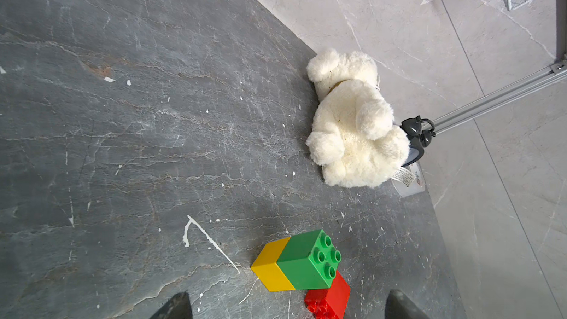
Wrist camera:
Reading the photo as a north-up map, which of the white plush toy at (358, 145) or the green brick at (308, 260) would you reach first when walking in from its northern edge? Answer: the white plush toy
If a tag for the gripper must sit beside it facing away from the white plush toy at (358, 145), should it go on the gripper's left or right side? Answer: left
If this photo were flipped vertically, would the white plush toy at (358, 145) appear on the right or left side of the gripper? Answer: right
If the green brick at (308, 260) and the white plush toy at (358, 145) swapped places, would the green brick at (308, 260) look bigger to the camera afterward? Answer: no
